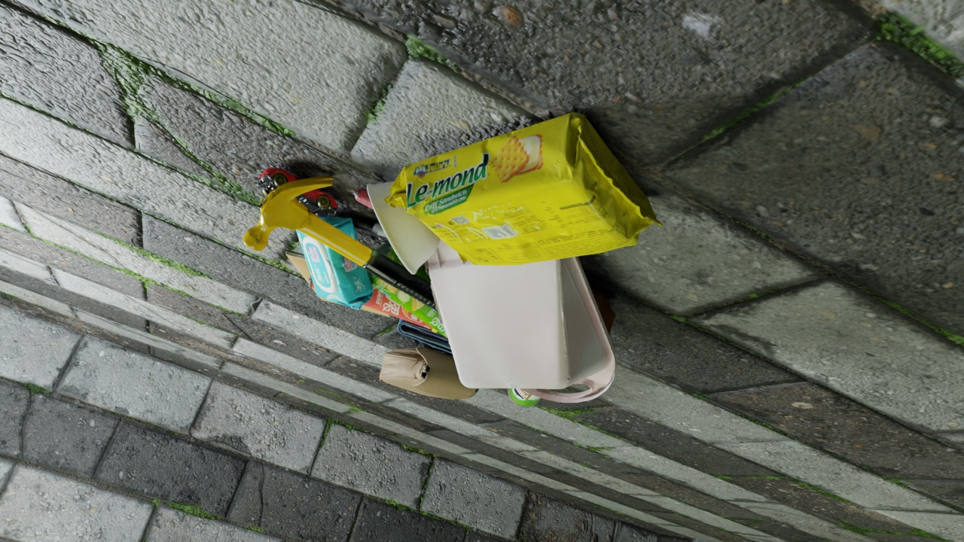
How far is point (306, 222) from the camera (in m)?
0.889
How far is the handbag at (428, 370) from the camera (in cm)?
142.9
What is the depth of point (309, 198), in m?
0.879
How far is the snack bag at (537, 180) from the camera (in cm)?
70.0
